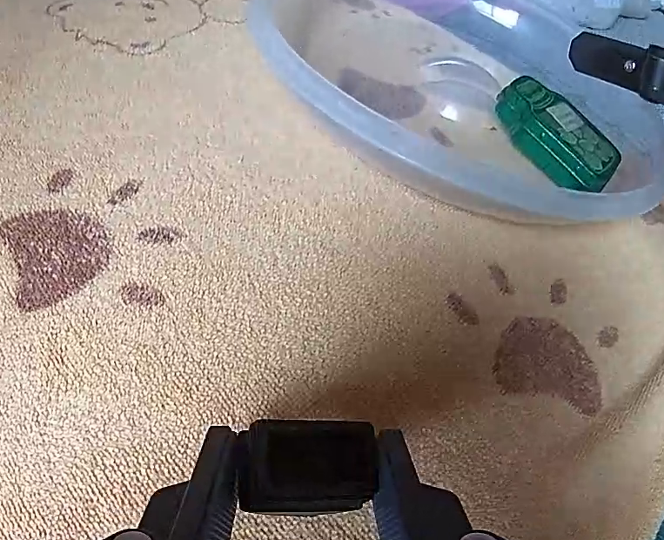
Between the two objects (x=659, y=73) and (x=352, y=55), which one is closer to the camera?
(x=659, y=73)

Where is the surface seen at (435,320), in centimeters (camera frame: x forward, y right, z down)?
(17.6, 3.5, 1.6)

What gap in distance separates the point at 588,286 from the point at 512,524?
10.8 cm

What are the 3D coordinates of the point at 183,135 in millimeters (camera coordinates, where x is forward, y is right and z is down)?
(208, -60, -55)

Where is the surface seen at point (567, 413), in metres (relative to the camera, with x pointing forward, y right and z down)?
(0.165, 0.081, 0.047)

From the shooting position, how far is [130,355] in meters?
0.15

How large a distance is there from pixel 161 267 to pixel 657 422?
185 millimetres

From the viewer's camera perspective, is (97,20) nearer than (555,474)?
No

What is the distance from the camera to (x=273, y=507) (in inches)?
4.16

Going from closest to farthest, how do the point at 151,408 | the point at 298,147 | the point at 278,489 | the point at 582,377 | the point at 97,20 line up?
the point at 278,489, the point at 151,408, the point at 582,377, the point at 298,147, the point at 97,20

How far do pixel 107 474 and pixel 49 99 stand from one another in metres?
0.17

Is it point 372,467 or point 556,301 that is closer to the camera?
point 372,467

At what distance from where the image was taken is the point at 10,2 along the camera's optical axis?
0.26 m

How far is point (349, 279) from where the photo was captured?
179 mm

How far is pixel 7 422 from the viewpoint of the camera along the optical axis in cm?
12.6

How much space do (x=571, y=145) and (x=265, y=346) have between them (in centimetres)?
16.8

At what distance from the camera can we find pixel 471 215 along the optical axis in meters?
0.21

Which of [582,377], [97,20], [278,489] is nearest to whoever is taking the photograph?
[278,489]

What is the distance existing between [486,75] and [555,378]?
19.1cm

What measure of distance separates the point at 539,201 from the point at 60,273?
0.16m

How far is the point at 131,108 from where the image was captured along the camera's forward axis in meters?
0.21

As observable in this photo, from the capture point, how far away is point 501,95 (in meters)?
0.24

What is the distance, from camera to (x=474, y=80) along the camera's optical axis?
0.28 meters
